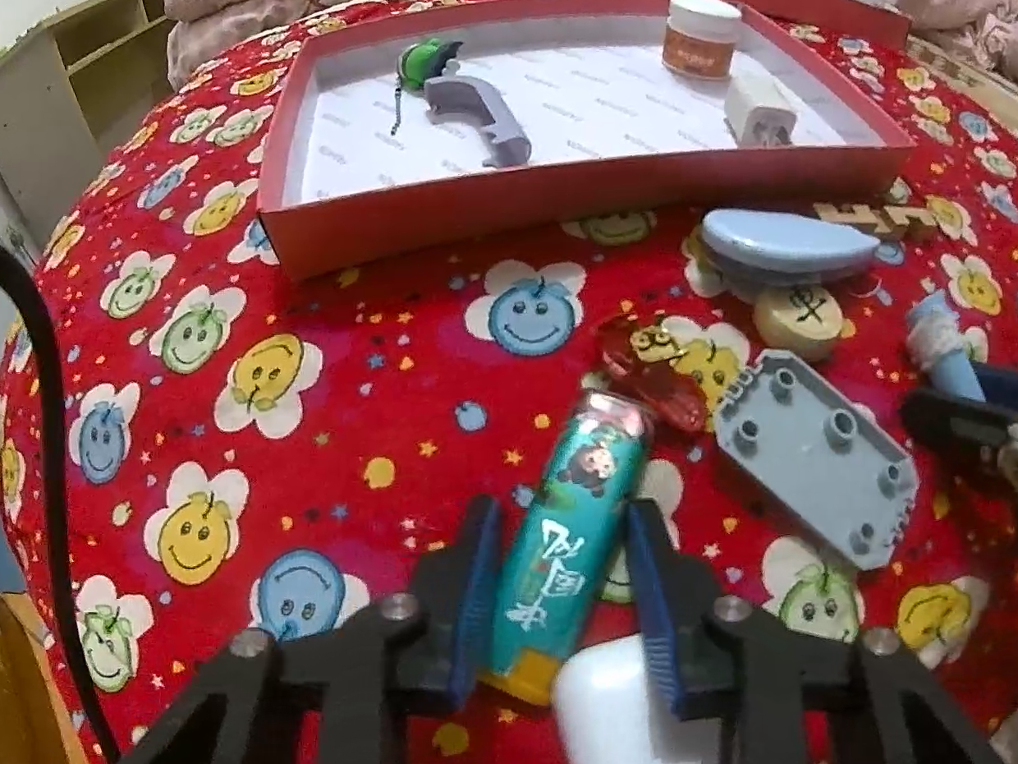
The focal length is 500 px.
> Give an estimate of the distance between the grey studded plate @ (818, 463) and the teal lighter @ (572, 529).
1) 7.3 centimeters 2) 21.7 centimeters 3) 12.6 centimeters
1)
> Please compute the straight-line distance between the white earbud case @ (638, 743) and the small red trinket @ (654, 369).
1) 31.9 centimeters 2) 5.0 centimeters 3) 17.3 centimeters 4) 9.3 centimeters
4)
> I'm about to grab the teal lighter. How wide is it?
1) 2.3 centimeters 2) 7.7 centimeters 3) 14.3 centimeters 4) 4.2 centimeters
1)
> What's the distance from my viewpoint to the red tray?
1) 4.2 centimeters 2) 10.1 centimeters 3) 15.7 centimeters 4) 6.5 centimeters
3)
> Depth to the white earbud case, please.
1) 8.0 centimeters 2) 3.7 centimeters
1)
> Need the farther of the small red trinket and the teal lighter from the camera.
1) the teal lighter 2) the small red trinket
2)
